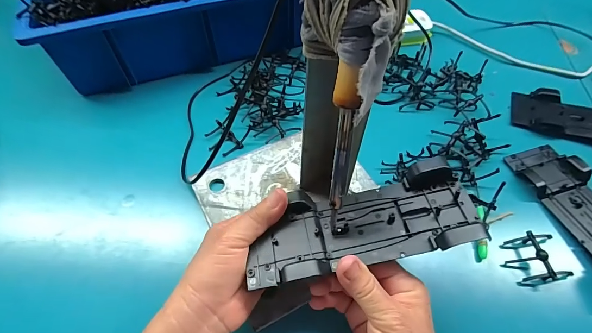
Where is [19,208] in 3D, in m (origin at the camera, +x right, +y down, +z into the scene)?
(-0.317, 0.049, 0.380)

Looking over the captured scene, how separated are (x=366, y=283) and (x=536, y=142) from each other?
34.8cm

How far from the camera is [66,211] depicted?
1.251 feet

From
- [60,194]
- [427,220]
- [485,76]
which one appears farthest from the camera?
[485,76]

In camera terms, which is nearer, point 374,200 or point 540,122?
point 374,200

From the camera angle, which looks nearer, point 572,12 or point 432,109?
point 432,109

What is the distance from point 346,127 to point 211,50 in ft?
1.14

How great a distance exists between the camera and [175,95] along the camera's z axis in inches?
19.80

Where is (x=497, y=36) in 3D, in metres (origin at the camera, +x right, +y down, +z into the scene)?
(0.376, -0.241, 0.610)

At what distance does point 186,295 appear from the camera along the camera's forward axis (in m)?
0.25

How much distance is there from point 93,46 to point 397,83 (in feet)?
1.41

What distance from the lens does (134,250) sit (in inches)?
14.00

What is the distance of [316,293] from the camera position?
0.27 m

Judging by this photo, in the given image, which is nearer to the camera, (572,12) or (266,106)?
(266,106)

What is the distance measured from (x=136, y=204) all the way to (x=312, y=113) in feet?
0.79

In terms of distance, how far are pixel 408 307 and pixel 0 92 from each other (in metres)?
0.81

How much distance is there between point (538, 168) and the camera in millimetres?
406

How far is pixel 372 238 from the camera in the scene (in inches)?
10.81

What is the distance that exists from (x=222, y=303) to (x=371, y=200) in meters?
0.15

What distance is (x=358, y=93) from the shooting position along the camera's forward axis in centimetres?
21.1

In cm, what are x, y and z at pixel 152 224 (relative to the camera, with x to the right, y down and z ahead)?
(-16.4, 6.7, 37.7)

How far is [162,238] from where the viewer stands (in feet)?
1.20

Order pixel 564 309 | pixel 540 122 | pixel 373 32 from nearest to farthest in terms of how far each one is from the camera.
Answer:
pixel 373 32 → pixel 564 309 → pixel 540 122
